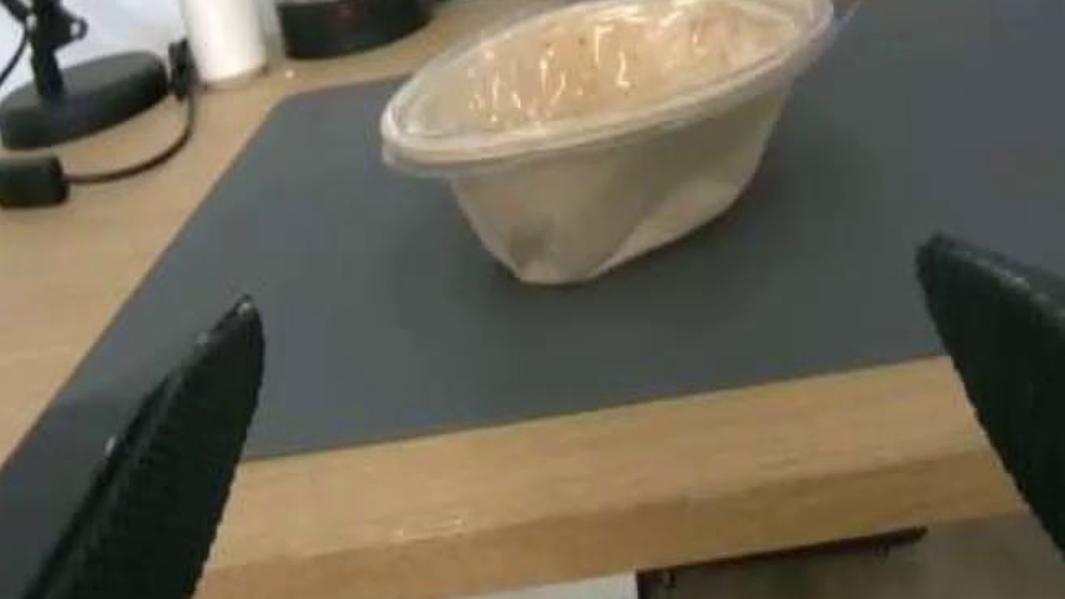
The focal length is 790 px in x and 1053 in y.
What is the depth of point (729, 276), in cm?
32.7
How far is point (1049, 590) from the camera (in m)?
1.109
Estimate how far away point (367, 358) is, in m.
0.327
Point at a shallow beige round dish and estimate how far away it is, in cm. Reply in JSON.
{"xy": [594, 128], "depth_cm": 27.9}
